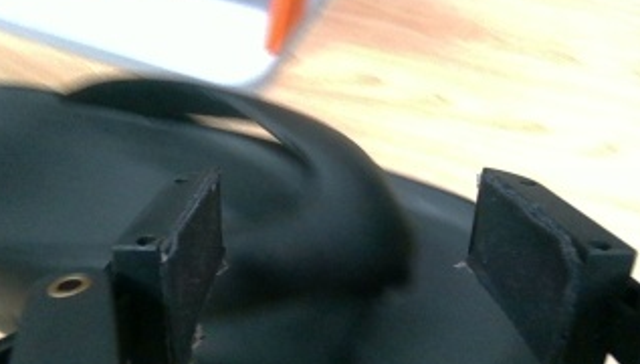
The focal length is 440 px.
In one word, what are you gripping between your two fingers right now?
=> Nothing
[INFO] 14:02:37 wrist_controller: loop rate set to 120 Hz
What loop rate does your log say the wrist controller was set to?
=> The wrist controller's loop rate was set to 120 Hz.
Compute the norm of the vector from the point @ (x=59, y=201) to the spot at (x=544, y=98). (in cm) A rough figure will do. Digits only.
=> 24
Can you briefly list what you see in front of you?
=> Black item with a strap, white object with an orange part, wooden surface, gripper fingers
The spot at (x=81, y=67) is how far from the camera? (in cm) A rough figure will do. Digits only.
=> 24
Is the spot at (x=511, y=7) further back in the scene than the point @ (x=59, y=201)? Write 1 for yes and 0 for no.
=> 1
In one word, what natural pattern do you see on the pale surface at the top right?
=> Woodgrain
